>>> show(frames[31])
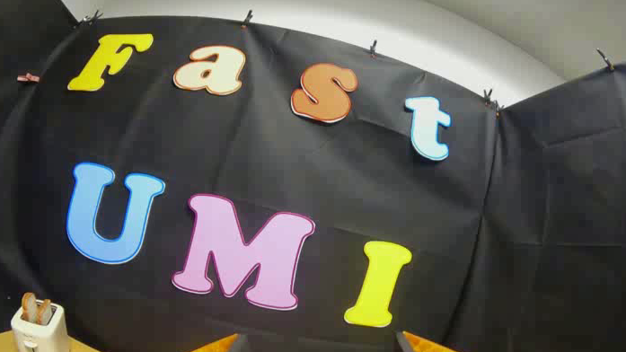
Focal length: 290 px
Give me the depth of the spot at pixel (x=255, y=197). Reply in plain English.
About 80.7 cm from the camera.
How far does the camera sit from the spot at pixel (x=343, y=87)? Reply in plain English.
Approximately 96.0 cm.
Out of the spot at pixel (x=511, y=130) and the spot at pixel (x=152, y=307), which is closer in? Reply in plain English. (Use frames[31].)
Should be the spot at pixel (x=152, y=307).
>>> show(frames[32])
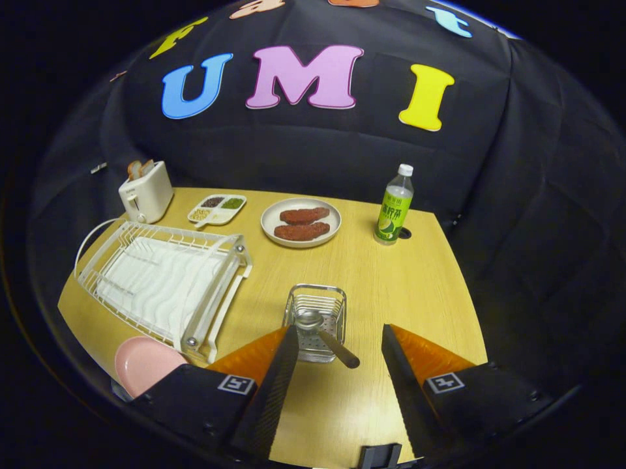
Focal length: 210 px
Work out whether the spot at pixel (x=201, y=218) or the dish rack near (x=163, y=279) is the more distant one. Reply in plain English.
Farther: the spot at pixel (x=201, y=218)
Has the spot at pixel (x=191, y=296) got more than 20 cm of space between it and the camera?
yes
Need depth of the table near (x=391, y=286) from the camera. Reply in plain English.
38.9 cm.
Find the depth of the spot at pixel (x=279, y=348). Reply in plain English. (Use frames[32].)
Depth: 10.4 cm.
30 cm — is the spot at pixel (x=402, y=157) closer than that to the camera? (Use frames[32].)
no
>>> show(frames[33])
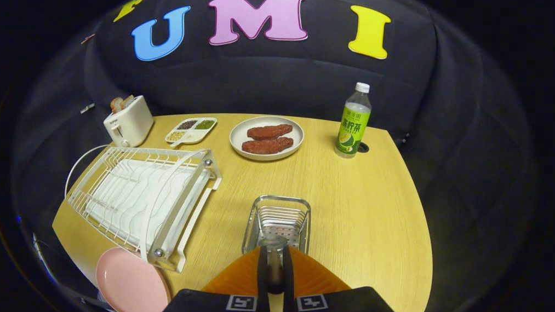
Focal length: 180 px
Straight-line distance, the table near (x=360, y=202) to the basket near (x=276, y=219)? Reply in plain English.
The distance is about 18.1 cm.
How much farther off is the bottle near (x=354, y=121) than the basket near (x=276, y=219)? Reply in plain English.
Just about 10.0 cm.
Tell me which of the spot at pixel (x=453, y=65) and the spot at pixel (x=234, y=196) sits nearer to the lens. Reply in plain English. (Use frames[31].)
Looks like the spot at pixel (x=234, y=196).
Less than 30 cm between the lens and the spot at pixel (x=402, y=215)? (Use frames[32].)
no
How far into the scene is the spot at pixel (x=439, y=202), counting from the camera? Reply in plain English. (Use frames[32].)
Depth: 76.9 cm.
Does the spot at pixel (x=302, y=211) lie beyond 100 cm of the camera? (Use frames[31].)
no
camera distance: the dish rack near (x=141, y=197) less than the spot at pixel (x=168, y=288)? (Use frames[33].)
no
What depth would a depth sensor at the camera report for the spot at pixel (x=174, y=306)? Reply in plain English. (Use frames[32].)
Its depth is about 31.4 cm.
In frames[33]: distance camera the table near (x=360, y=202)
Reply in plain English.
Somewhere near 33.0 cm.
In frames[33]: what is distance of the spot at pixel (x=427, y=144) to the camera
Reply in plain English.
I'd estimate 62.1 cm.
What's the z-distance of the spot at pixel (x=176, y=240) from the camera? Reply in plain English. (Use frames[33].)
About 24.5 cm.
